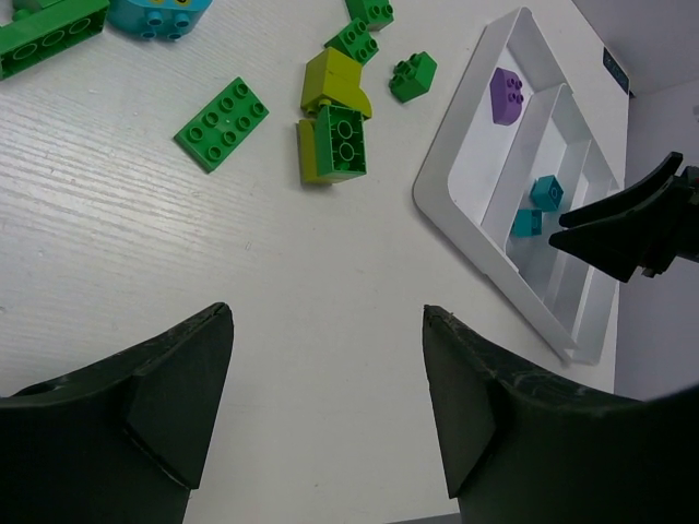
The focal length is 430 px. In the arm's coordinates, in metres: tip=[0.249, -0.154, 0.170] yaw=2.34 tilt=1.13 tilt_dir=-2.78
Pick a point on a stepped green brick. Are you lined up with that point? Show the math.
Stepped green brick: pixel (341, 157)
Spot straight below the gripper: (174, 310)
Error right in the picture ≈ 0.097 m
Error up in the picture ≈ 0.108 m
Picture right, in the arm's axes = (cos(yaw), sin(yaw)) = (cos(2.34), sin(2.34)) = (-0.696, 0.718)
Picture up, in the arm's axes = (-sin(yaw), cos(yaw)) = (-0.718, -0.696)
Move = error right * picture right + error up * picture up = 0.097 * (-0.696, 0.718) + 0.108 * (-0.718, -0.696) = (-0.145, -0.006) m
Goal = tip + move = (0.249, -0.154) + (-0.145, -0.006) = (0.104, -0.160) m
Distance to move = sqrt((-0.145)^2 + (-0.006)^2) = 0.145 m
Lined up (within 0.02 m)? 0.145 >= 0.02, so no
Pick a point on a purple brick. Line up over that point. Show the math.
Purple brick: pixel (506, 84)
Spot straight below the gripper: (174, 310)
Error right in the picture ≈ 0.338 m
Error up in the picture ≈ 0.248 m
Picture right, in the arm's axes = (cos(yaw), sin(yaw)) = (cos(2.34), sin(2.34)) = (-0.696, 0.718)
Picture up, in the arm's axes = (-sin(yaw), cos(yaw)) = (-0.718, -0.696)
Move = error right * picture right + error up * picture up = 0.338 * (-0.696, 0.718) + 0.248 * (-0.718, -0.696) = (-0.413, 0.070) m
Goal = tip + move = (0.249, -0.154) + (-0.413, 0.070) = (-0.164, -0.084) m
Distance to move = sqrt((-0.413)^2 + 0.070^2) = 0.419 m
Already lined up (within 0.02 m)? 0.419 >= 0.02, so no
